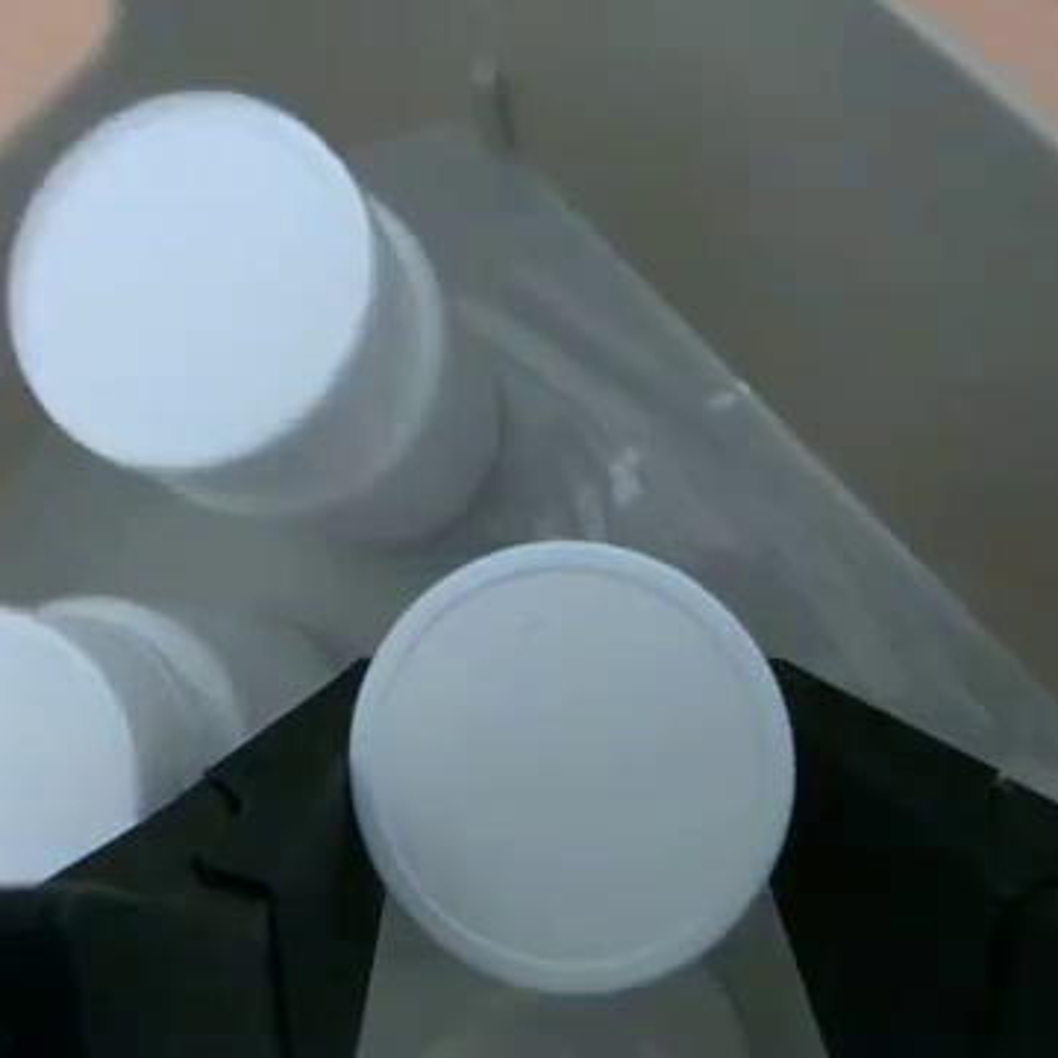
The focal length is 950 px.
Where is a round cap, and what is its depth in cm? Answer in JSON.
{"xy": [568, 733], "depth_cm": 7.8}
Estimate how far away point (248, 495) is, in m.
0.096
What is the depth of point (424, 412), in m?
0.108
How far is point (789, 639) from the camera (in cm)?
14.3
